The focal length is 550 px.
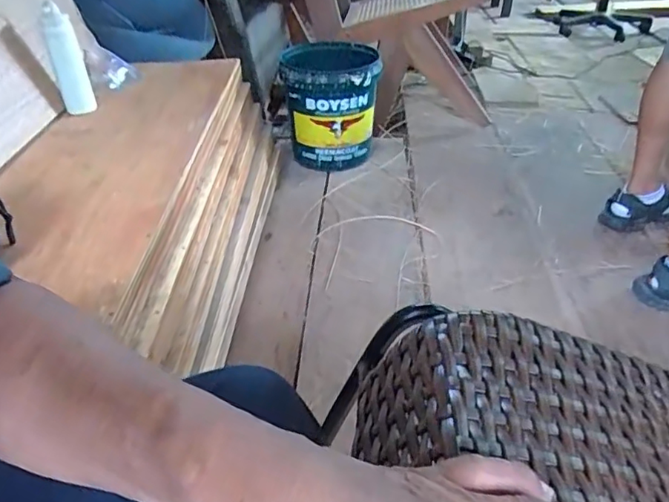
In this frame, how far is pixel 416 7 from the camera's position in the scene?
1798 millimetres

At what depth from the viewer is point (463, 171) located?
176.5 cm

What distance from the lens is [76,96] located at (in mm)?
1292

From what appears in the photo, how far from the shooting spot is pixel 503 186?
1.614 meters

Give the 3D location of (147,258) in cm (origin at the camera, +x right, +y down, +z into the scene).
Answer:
(-30.5, 1.3, 90.6)

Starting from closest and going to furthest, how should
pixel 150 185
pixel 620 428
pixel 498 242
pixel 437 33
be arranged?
pixel 620 428 < pixel 150 185 < pixel 498 242 < pixel 437 33

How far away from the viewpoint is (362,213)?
4.944 ft

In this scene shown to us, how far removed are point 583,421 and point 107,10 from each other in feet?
5.492

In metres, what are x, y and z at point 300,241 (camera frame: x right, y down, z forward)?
(-0.088, -0.024, 1.443)

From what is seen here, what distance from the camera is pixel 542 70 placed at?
2.486 m

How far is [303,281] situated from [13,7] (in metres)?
0.879

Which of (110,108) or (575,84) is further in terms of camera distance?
(575,84)

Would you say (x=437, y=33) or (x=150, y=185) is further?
(x=437, y=33)

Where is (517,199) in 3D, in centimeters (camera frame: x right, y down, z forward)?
(50.9, -14.3, 154.0)

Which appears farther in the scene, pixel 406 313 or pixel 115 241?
pixel 115 241

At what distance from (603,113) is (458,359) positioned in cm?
204.9

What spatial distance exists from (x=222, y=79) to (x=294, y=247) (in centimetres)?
46.7

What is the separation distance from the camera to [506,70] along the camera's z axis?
8.027 ft

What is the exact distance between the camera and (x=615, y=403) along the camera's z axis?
29.7 centimetres

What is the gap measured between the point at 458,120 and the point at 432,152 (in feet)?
0.820

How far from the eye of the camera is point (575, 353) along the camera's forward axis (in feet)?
1.043

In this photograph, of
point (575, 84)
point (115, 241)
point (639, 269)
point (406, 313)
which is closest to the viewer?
point (406, 313)

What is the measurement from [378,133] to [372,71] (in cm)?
39.4
